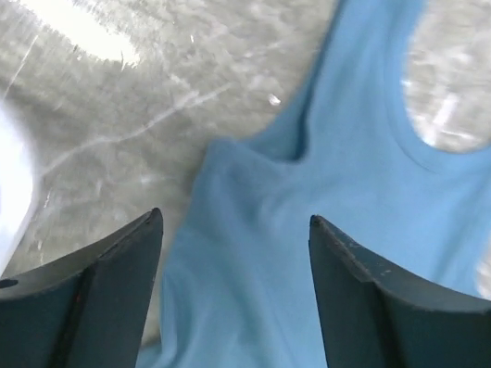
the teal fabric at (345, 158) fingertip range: 16.5 cm
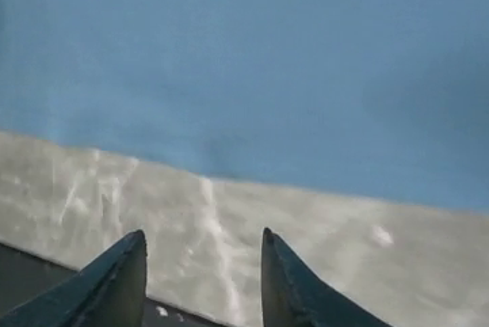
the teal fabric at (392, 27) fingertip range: 11.7 cm
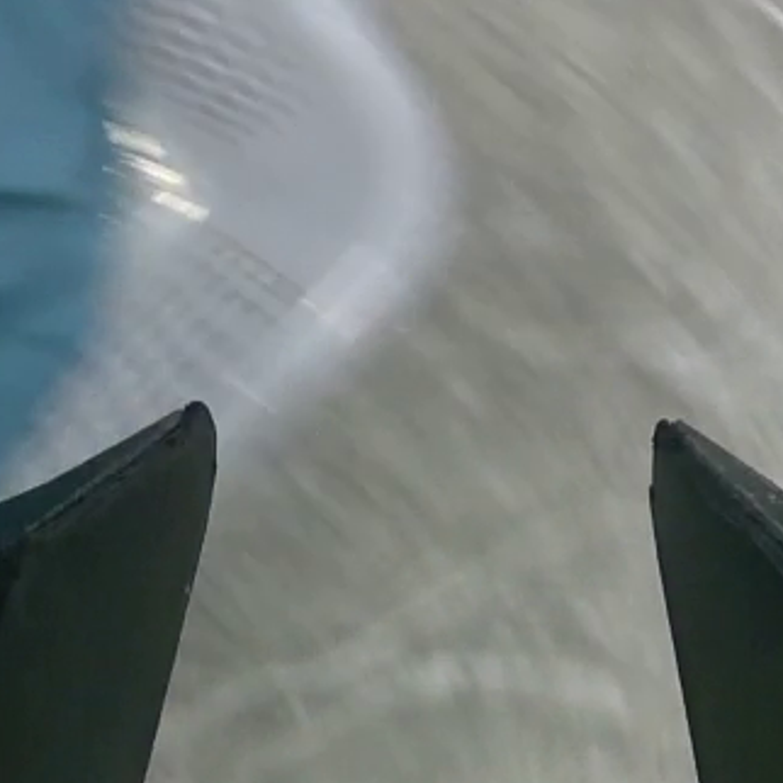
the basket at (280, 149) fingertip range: 20.5 cm
